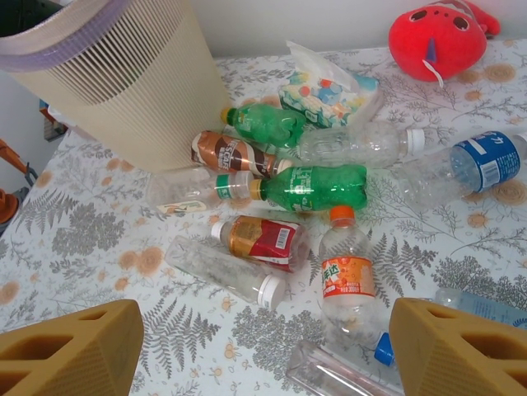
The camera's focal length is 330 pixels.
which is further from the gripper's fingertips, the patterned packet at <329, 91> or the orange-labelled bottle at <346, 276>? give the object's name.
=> the patterned packet
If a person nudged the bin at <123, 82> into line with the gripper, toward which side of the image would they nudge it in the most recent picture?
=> right
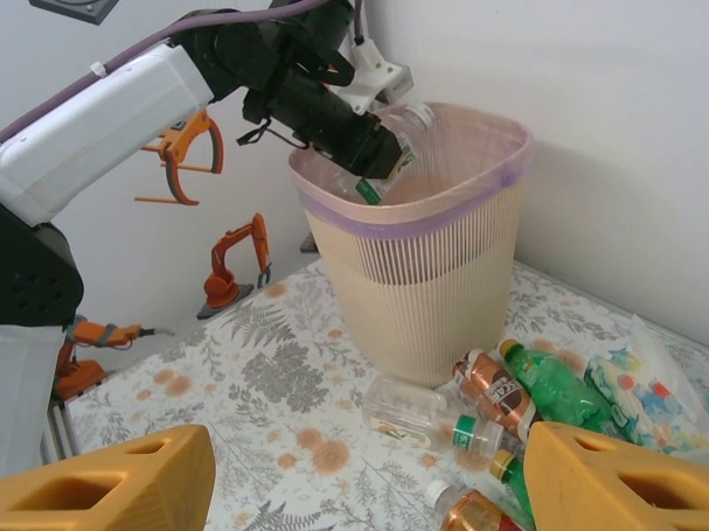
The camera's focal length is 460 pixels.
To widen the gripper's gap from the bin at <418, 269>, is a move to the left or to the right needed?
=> left
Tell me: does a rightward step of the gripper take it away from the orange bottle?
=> no
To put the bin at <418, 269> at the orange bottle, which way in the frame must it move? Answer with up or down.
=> down
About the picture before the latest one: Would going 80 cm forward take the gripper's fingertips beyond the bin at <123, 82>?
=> yes
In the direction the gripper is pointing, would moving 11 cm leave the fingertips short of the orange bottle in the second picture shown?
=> yes
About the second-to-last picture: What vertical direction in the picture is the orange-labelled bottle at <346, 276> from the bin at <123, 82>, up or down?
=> down
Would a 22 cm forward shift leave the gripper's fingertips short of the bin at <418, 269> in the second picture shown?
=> yes
